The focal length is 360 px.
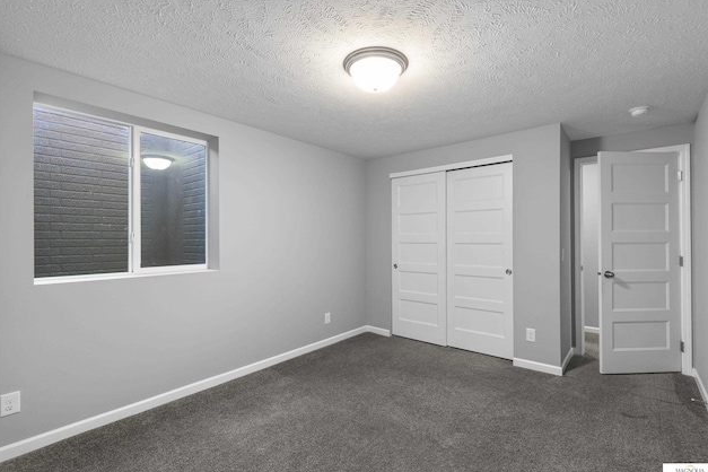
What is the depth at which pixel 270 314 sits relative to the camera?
3677mm

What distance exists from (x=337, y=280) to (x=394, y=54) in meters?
2.96

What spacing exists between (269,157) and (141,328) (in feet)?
6.37

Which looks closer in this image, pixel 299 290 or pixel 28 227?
pixel 28 227

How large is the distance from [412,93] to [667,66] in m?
1.60

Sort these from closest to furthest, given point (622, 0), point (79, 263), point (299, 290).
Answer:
1. point (622, 0)
2. point (79, 263)
3. point (299, 290)

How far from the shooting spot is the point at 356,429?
2.41 metres

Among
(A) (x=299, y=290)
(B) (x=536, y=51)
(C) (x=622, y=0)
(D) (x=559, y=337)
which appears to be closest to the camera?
(C) (x=622, y=0)

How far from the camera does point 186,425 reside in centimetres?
249

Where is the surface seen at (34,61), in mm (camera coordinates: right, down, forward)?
(-1972, -1077, 2207)

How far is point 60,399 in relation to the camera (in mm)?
2319

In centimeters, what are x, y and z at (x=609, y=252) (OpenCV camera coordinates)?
(248, 16, 344)

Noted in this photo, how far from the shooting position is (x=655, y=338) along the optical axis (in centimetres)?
339

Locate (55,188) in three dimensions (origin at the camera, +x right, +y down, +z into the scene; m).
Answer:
(-2.06, -0.33, 2.47)

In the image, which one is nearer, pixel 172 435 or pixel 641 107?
pixel 172 435

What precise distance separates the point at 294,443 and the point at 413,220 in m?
2.94

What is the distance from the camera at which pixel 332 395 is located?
293 cm

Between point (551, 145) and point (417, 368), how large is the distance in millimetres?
2538

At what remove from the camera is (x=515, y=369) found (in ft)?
11.5

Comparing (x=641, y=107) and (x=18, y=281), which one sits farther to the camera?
(x=641, y=107)

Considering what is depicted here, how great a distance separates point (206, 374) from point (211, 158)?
194 cm

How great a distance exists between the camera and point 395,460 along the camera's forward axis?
6.83 feet

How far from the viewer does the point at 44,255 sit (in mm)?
2399
